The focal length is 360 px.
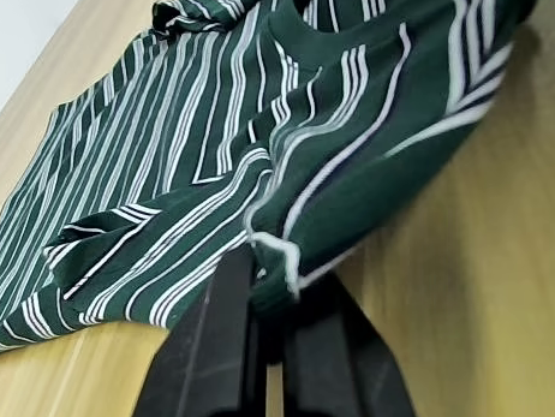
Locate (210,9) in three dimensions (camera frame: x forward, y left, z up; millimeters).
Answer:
(300, 55, 164)

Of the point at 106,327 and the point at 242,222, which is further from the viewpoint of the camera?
the point at 106,327

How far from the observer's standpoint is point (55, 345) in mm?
220

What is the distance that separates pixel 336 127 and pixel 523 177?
0.200 feet

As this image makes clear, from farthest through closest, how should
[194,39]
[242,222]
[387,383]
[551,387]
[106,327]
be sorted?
[194,39] → [106,327] → [242,222] → [551,387] → [387,383]

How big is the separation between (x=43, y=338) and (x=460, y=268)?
0.793 feet

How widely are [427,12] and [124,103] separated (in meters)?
0.27

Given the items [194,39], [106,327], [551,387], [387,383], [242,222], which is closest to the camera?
[387,383]

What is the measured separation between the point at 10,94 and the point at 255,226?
831mm

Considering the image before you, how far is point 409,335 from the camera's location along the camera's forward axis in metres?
0.11

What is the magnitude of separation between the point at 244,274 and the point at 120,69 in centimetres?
38.4

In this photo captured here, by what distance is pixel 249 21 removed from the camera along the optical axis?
271 millimetres

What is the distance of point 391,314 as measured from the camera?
0.383 ft

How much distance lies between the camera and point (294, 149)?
12.6 centimetres

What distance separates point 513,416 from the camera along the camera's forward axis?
90mm

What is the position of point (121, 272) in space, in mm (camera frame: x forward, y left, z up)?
(188, 82, -34)

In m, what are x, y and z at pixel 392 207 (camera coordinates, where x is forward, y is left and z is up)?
(0.077, -0.024, 0.000)

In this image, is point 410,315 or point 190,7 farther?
point 190,7

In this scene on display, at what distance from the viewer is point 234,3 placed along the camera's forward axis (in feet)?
0.93

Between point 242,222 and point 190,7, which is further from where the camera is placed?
point 190,7

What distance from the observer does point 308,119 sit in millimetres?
153

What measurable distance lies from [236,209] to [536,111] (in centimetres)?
11.3

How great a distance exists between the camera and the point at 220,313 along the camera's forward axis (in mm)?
67
